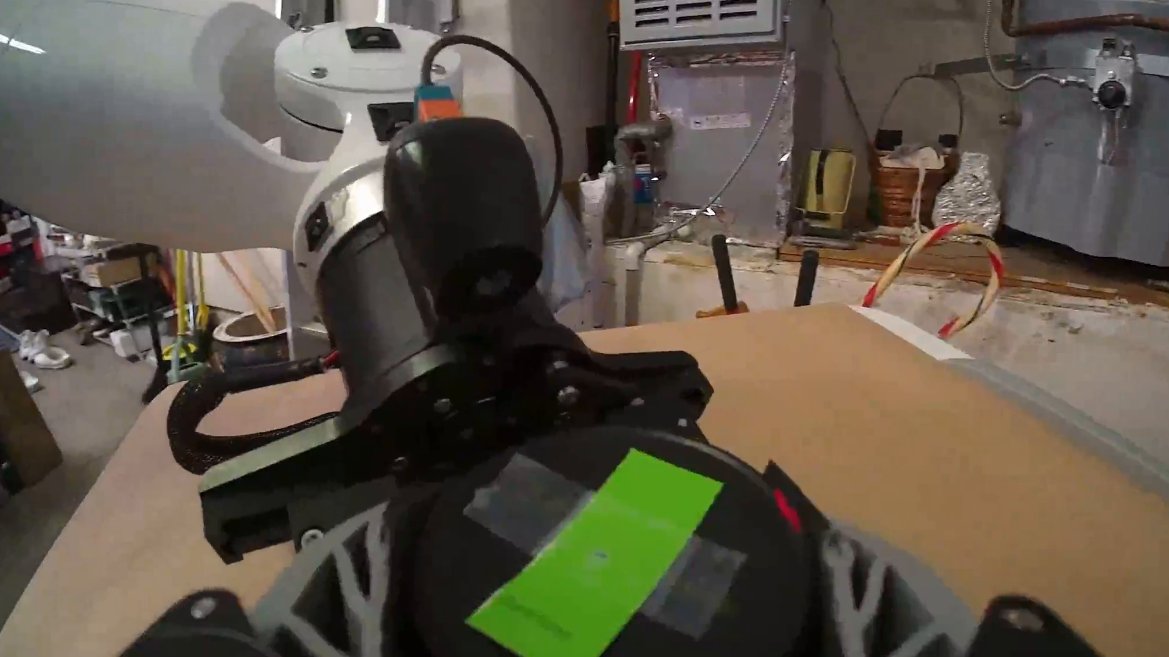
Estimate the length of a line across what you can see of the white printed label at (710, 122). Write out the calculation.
True size ≈ 15.5 cm
Edges: (687, 124), (751, 120)
Size in the image = √((751 − 687)² + (124 − 120)²) = 64 px
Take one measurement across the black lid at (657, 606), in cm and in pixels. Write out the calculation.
True size ≈ 6.1 cm
Edges: (411, 618), (813, 600)
Size in the image = √((813 − 411)² + (618 − 600)²) = 402 px
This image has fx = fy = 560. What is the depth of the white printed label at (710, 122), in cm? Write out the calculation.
Depth = focal length × true size ÷ size in the image = 560 × 15.5 ÷ 64 = 135.6 cm
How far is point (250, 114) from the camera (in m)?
0.213
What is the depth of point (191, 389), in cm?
16.6
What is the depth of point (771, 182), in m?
1.337
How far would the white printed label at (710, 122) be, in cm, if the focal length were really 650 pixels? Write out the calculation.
Depth = focal length × true size ÷ size in the image = 650 × 15.5 ÷ 64 = 157.4 cm
